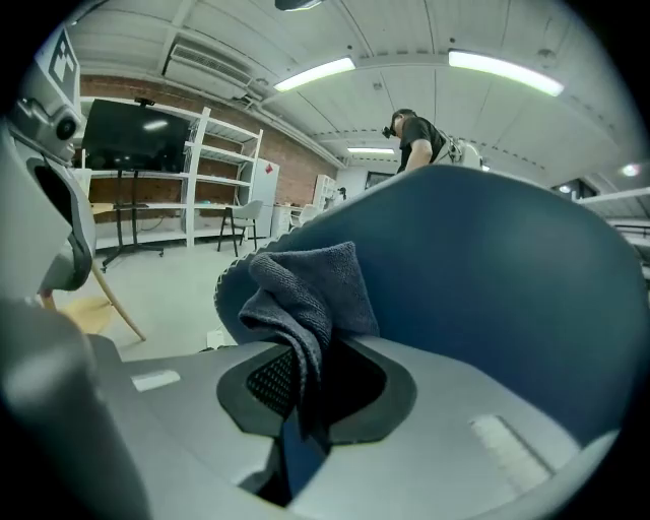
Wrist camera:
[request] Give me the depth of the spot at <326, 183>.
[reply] 461 centimeters
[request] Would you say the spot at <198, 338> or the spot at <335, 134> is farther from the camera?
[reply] the spot at <335, 134>
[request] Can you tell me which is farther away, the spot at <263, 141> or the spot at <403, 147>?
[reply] the spot at <263, 141>
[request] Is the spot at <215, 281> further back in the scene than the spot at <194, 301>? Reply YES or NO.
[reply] YES
